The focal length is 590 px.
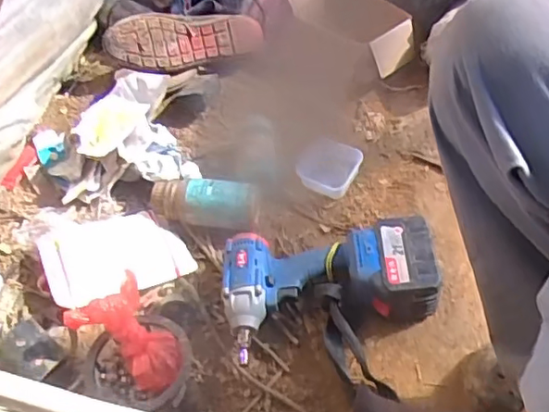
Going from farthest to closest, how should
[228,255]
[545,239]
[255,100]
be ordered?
[255,100], [228,255], [545,239]

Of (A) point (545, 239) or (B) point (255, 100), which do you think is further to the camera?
(B) point (255, 100)

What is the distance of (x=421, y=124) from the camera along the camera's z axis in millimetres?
955

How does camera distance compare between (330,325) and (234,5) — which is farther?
(234,5)

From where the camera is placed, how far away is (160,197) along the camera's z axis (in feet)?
2.801

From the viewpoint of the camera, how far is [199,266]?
2.709 ft

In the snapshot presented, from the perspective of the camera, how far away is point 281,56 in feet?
3.649

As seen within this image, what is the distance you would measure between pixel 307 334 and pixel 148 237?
272 millimetres

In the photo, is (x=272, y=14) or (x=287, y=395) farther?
(x=272, y=14)

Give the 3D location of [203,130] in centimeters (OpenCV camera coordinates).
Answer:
(-12.2, -13.0, 101.5)

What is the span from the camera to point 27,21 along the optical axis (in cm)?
92.3

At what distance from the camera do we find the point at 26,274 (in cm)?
81.7

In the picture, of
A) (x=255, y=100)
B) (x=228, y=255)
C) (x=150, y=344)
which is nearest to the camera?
(x=150, y=344)

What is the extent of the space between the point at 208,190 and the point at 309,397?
12.42 inches

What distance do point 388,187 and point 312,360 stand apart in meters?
0.297

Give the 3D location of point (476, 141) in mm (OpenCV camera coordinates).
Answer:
(150, -48, 435)

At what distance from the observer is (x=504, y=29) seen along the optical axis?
386 millimetres

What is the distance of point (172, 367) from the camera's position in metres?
0.665

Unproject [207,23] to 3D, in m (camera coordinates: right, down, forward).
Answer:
(-0.121, -0.331, 1.073)

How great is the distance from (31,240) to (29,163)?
0.163m

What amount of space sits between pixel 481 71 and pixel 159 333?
1.535 feet

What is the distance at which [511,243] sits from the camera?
1.667ft

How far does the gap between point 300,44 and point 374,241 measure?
52.6cm
